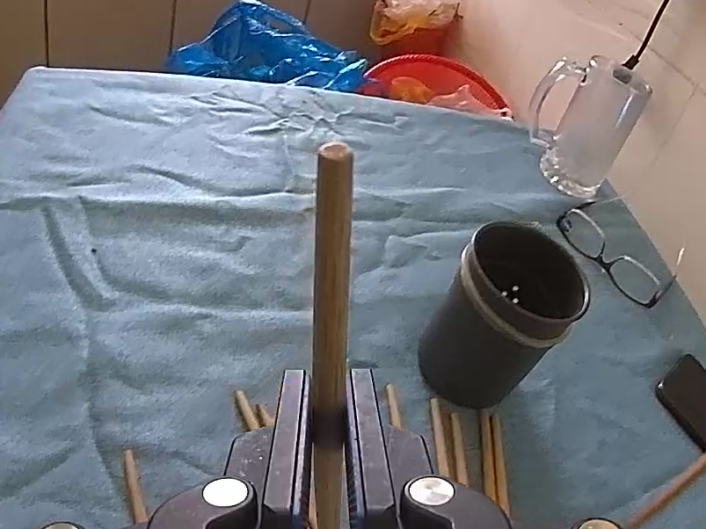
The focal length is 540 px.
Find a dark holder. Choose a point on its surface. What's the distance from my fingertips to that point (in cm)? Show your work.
Where the fingertips would meet: at (327, 387), depth ≈ 13.1 cm
Dark holder: at (515, 260), depth ≈ 33.4 cm
Ahead = object depth - fingertip depth = 33.4 - 13.1 = 20.3 cm
Right of the fingertips ≈ 12.1 cm
Down from the fingertips ≈ -2.5 cm
Straight-line distance = √(ahead² + right² + down²) = √(20.3² + 12.1² + (-2.5)²) = 23.8 cm
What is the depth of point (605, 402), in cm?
36.9
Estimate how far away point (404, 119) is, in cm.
60.2
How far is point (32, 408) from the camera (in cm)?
26.6
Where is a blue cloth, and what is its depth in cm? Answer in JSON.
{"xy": [120, 264], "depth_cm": 35.7}
